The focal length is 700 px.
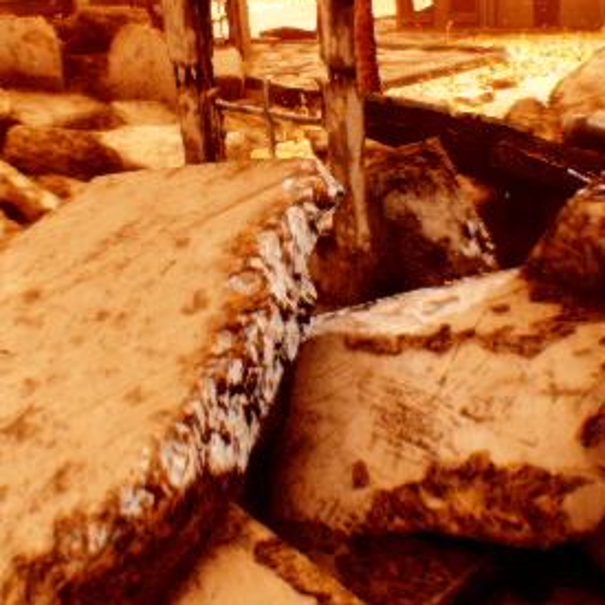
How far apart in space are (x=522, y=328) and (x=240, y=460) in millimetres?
1266

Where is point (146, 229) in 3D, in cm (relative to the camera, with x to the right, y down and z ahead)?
(-78, -38, 344)

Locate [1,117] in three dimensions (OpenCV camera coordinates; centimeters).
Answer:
(-453, -277, 990)

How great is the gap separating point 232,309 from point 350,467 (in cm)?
83

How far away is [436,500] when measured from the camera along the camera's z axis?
285 centimetres

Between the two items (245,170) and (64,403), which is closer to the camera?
(64,403)

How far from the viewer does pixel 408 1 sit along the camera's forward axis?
101 feet

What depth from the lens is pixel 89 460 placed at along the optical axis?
2411 millimetres

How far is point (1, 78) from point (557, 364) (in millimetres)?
11304

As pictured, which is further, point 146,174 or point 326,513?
point 146,174

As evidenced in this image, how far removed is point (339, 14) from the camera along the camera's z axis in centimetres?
365

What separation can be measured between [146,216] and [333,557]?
5.79 ft

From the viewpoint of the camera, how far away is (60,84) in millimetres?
11749

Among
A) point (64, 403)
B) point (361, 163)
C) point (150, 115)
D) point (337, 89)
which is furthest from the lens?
point (150, 115)

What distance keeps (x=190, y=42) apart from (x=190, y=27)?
110 millimetres

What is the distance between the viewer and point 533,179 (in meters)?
5.67

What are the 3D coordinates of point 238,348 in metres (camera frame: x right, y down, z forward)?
(-0.24, 0.15, 2.63)

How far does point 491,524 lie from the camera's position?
2.75 metres

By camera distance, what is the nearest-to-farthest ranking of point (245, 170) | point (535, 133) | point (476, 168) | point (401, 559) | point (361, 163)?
point (401, 559), point (245, 170), point (361, 163), point (476, 168), point (535, 133)

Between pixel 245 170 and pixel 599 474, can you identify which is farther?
pixel 245 170

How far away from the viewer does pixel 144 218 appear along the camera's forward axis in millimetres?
3533

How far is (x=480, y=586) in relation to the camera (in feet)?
9.35

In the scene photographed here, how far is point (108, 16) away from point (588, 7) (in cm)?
1939
